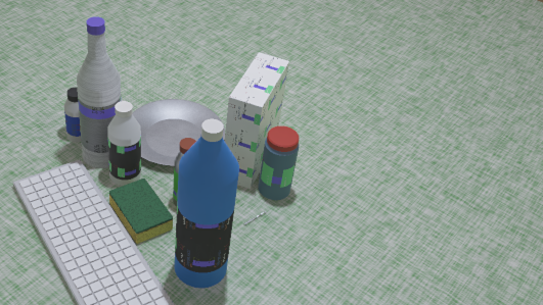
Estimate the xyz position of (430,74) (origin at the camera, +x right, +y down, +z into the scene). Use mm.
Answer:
(365, -180, 1675)

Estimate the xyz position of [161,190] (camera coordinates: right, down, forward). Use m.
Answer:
(-0.203, 0.070, 1.303)

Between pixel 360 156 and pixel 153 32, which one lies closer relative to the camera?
pixel 360 156

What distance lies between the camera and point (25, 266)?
3.745 feet

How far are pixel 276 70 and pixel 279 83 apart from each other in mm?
23

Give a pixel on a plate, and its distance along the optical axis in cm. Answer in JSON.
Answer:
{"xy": [170, 126], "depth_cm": 142.8}

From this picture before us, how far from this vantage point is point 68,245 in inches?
45.79

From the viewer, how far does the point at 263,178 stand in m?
1.292

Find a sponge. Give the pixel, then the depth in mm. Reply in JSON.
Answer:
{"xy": [140, 210], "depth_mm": 1218}

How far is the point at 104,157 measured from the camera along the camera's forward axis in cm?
130.9

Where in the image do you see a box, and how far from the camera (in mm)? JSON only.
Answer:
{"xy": [255, 113], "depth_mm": 1213}

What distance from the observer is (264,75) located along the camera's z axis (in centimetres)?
126.4

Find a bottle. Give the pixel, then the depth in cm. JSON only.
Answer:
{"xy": [206, 208], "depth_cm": 102.7}

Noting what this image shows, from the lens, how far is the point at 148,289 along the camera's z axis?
1.121 metres

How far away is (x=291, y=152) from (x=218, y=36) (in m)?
0.555

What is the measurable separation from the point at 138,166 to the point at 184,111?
210mm

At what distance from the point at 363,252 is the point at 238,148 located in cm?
28.4

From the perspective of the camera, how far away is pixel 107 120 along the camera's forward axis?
1252mm

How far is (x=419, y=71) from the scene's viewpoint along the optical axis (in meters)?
1.679
